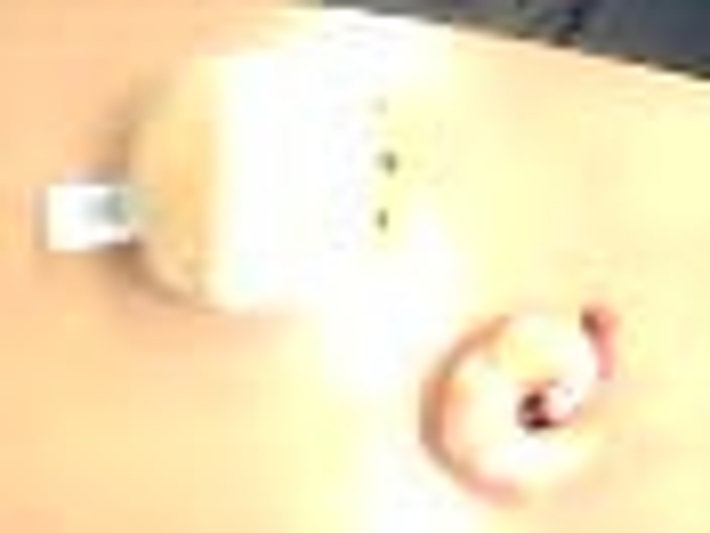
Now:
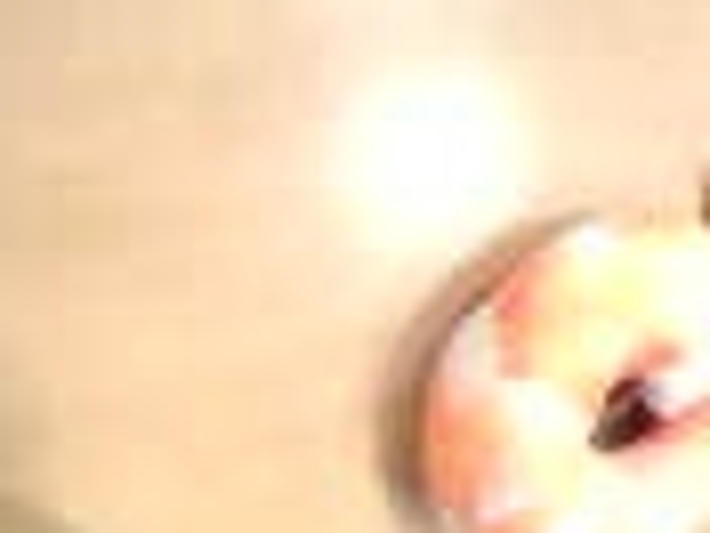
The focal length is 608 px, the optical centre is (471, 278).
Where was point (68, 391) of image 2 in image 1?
[322, 360]
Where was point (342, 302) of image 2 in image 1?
[429, 344]
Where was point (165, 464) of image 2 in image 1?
[351, 397]
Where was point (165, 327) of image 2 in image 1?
[364, 341]
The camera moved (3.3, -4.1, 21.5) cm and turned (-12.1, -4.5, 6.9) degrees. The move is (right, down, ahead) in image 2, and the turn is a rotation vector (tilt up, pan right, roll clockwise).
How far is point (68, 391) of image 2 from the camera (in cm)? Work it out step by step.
In image 1: (322, 360)
Lens distortion: too large to triangulate
Estimated depth: about 11.4 cm
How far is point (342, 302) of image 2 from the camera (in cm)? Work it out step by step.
In image 1: (429, 344)
Lens distortion: small
Corrected for the turn = (429, 344) rotated by (12.1, 4.5, -6.9) degrees = (477, 217)
Shift in x = 477 - 342 = 135 px
Pixels from centre = 477 - 471 = 6 px
Depth = (focal length * move right - pixels from centre * move ahead) / shift = (608 * 3.3 - 6 * 21.5) / 135 = (2006.4 - 129) / 135 = 1877.4 / 135 = 13.9 cm
